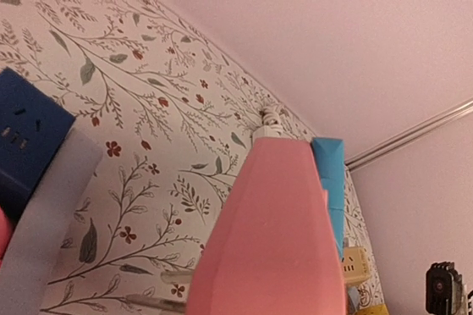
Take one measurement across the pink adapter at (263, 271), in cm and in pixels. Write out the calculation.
Physical size ≈ 3.4 cm
Edge pixels: (195, 271), (341, 271)
Size in the image = 341 - 195 = 146 px
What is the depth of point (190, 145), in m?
0.321
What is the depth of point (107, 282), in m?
0.182
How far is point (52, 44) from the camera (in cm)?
20.1
